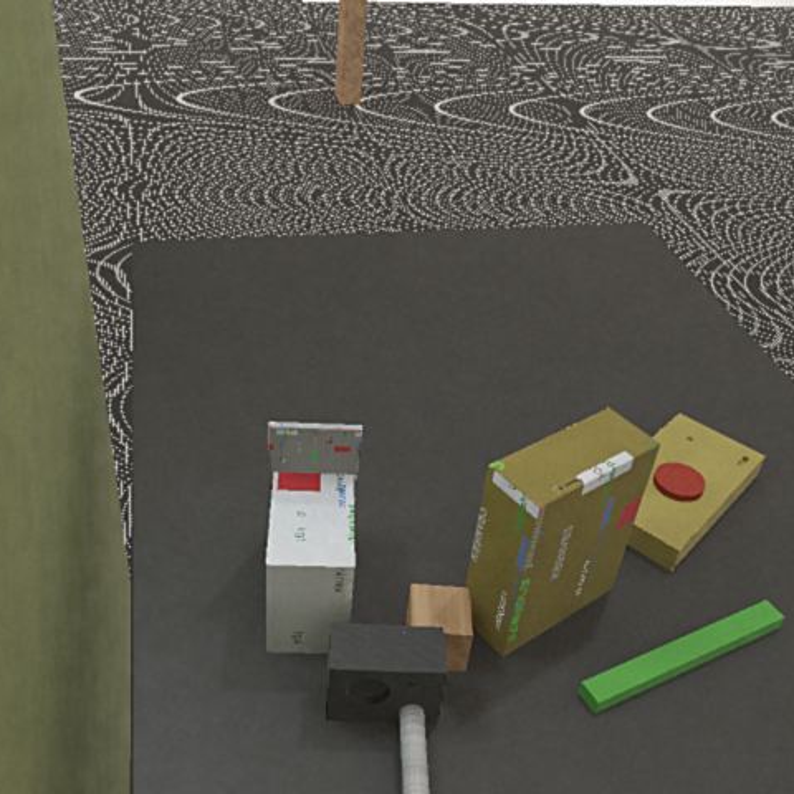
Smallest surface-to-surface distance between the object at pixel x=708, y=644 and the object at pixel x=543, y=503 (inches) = 2.0
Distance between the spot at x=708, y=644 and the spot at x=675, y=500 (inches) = 5.3
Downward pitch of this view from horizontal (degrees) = 37
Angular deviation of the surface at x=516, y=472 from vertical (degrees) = 89
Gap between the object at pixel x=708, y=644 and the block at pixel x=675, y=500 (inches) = 2.3
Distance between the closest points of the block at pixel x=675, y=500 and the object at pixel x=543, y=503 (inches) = 1.7
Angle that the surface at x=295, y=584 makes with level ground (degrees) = 90
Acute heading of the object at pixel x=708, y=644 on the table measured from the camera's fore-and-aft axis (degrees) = 58
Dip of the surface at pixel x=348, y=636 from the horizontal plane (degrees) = 0
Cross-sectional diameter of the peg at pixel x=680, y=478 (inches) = 1.6
